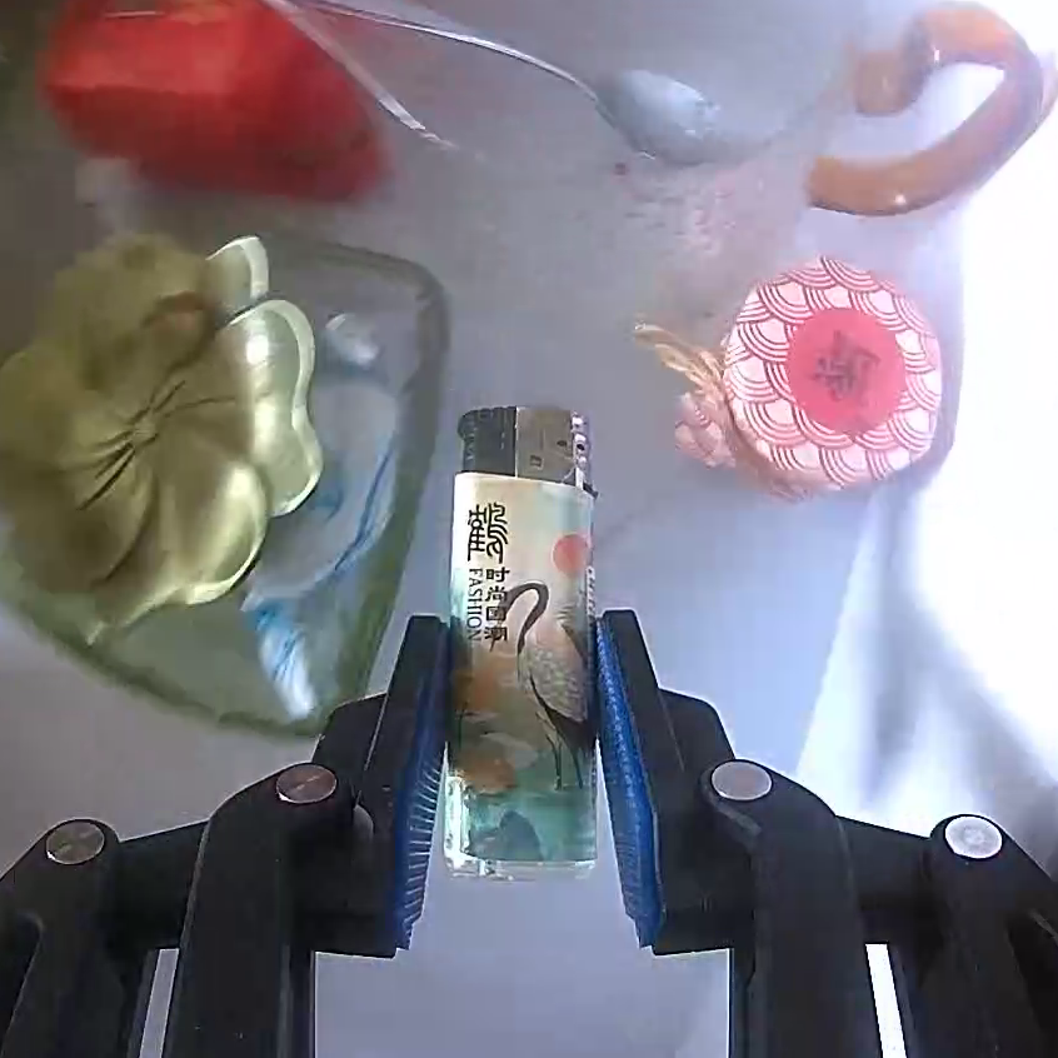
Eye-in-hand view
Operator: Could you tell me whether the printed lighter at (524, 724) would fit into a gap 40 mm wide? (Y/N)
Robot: Y
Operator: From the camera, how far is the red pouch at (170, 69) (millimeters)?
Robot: roughly 132 mm
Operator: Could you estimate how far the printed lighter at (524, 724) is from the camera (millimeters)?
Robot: roughly 109 mm
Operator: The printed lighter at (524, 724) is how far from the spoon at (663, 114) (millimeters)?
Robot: roughly 138 mm
